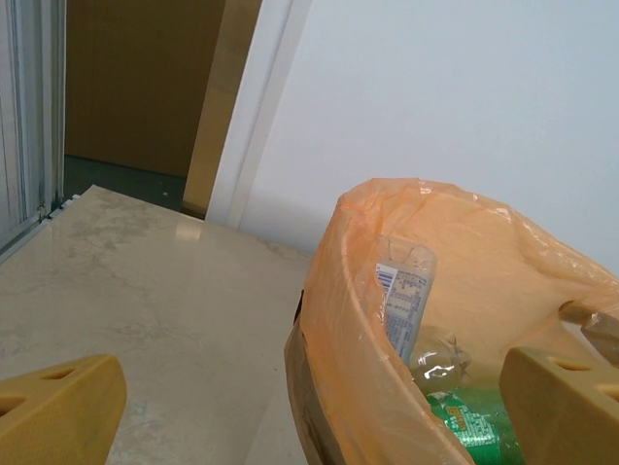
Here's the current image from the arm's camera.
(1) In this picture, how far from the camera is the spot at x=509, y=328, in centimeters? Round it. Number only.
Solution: 34
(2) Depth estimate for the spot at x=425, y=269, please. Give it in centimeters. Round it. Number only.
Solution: 25
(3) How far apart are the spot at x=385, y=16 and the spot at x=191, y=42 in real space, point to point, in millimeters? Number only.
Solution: 1471
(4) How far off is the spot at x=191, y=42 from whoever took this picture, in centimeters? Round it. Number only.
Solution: 171
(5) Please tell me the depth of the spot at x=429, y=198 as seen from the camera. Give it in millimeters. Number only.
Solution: 292
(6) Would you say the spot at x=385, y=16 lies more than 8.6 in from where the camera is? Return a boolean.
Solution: True
